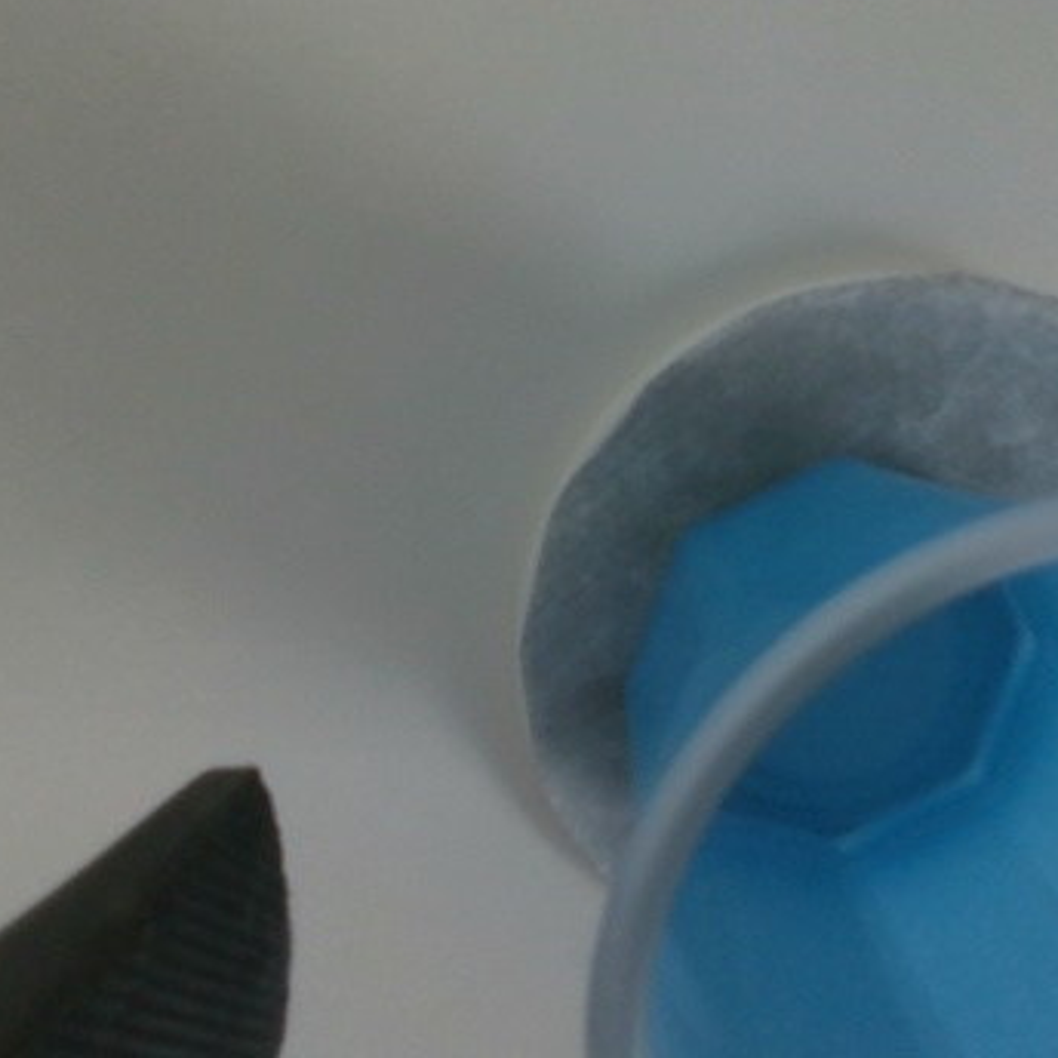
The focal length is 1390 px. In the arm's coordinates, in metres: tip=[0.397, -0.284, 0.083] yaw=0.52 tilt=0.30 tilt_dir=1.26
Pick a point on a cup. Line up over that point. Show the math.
Cup: at (859, 659)
Going straight down, the gripper lands at: (620, 709)
Error right in the image ≈ 0.029 m
Error up in the image ≈ 0.004 m
Image right, in the arm's axes = (cos(yaw), sin(yaw)) = (cos(0.52), sin(0.52)) = (0.868, 0.497)
Image up, in the arm's axes = (-sin(yaw), cos(yaw)) = (-0.497, 0.868)
Move = error right · image right + error up · image up = 0.029 · (0.868, 0.497) + 0.004 · (-0.497, 0.868) = (0.023, 0.018) m
New position = tip + move = (0.397, -0.284) + (0.023, 0.018) = (0.420, -0.266) m
Length of the move = √(0.023² + 0.018²) = 0.029 m
Lined up before moving (within 0.02 m)? 0.029 ≥ 0.02, so no
